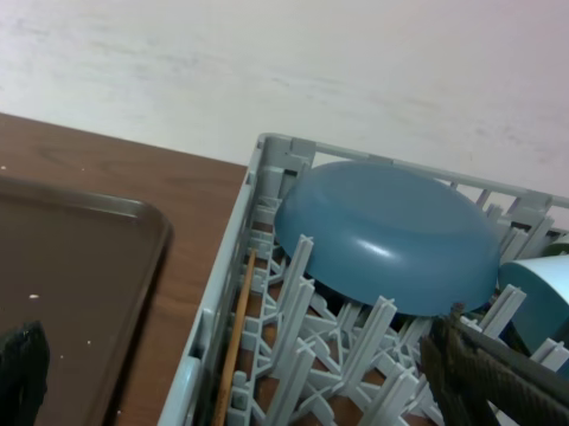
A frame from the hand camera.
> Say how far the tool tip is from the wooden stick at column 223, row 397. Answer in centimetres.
17.2 centimeters.
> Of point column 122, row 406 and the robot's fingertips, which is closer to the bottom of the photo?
Point column 122, row 406.
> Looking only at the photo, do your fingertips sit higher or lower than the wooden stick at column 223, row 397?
Higher.
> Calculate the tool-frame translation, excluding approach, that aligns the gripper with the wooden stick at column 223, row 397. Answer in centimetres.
Left 0.4 centimeters and down 13.9 centimeters.
